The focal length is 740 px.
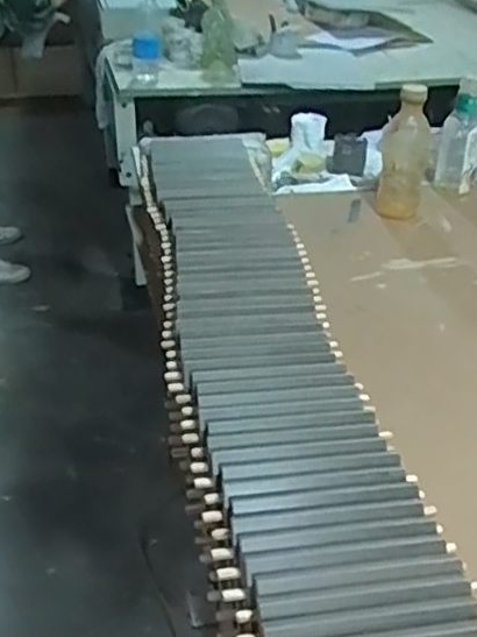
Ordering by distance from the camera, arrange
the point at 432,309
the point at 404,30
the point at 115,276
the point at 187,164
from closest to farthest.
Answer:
the point at 432,309
the point at 187,164
the point at 404,30
the point at 115,276

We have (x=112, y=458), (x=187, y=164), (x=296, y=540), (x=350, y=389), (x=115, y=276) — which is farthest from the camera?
(x=115, y=276)

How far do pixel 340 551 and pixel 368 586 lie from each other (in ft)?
0.119

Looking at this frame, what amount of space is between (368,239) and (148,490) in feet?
3.480

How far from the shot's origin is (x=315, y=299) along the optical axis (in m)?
0.862

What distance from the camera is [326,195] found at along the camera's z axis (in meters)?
1.335

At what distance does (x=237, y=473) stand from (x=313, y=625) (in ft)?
0.511

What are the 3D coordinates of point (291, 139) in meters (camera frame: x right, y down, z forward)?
(0.105, -0.353, 1.492)

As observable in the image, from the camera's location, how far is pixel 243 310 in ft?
2.720

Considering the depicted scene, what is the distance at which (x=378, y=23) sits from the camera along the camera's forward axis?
2440 millimetres

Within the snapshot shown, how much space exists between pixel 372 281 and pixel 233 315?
13.12 inches

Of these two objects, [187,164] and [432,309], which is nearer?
[432,309]

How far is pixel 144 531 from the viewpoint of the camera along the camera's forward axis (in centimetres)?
185.7

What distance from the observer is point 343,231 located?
1219 millimetres

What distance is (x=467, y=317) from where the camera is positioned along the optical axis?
999 mm

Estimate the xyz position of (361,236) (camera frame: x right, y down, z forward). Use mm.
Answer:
(198, -131, 1202)

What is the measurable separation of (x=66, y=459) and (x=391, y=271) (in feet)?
4.399

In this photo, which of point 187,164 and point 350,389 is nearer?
point 350,389

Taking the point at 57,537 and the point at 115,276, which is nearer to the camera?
the point at 57,537

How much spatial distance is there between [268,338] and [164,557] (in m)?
1.145

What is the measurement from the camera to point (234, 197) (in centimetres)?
108.0

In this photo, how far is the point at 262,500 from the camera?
0.599 m

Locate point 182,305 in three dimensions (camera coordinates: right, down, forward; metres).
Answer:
(-0.063, -0.014, 0.832)
